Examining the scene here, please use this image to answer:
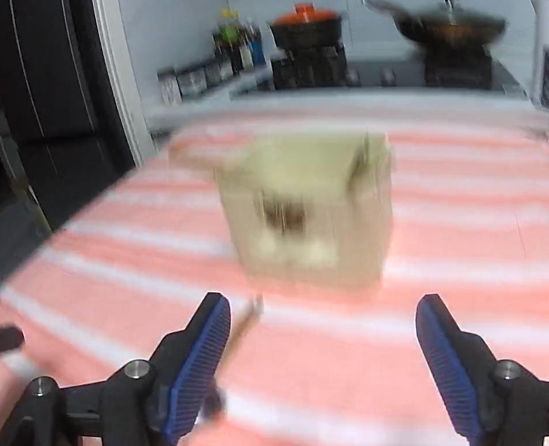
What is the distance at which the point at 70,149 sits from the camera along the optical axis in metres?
1.128

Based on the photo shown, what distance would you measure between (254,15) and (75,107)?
0.750m

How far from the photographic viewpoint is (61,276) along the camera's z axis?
18.69 inches

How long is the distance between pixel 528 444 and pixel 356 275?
287 millimetres

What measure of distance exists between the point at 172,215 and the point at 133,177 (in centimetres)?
24.2

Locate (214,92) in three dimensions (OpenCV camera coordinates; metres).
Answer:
(-0.191, -0.393, 1.024)

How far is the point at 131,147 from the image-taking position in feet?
3.148

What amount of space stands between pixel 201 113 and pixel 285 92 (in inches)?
8.73

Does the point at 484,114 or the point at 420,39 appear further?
the point at 420,39

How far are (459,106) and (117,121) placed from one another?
0.877m

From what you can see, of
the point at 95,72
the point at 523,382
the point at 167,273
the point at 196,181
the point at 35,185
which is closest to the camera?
the point at 523,382

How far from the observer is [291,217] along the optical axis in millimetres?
318

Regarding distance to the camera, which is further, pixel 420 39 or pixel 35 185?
pixel 35 185

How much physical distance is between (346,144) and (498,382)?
13.62 inches

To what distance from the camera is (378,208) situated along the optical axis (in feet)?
0.991

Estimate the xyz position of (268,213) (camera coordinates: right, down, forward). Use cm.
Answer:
(-0.6, -0.8, 32.7)

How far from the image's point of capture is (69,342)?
36.2 centimetres

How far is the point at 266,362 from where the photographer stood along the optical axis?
0.307 meters

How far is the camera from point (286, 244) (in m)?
0.341

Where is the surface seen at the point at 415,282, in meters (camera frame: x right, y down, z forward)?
(0.143, 0.063, 0.343)

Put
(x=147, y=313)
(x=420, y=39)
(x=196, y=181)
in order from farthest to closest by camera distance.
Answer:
(x=420, y=39), (x=196, y=181), (x=147, y=313)

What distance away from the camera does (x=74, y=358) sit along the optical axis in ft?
1.117

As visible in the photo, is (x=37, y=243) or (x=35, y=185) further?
(x=37, y=243)
